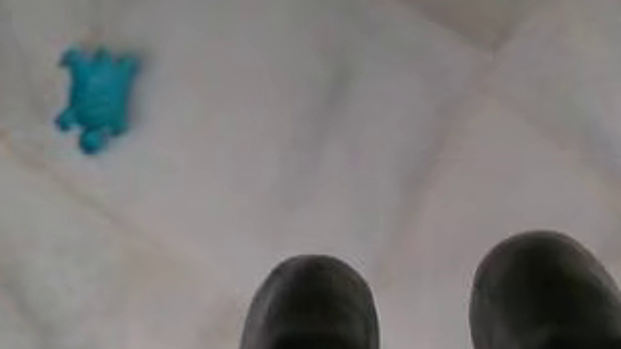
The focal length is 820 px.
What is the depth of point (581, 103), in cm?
66.2
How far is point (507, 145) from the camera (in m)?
0.671
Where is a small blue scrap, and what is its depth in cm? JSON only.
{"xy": [105, 75], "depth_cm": 72.5}
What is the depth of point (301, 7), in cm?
70.4
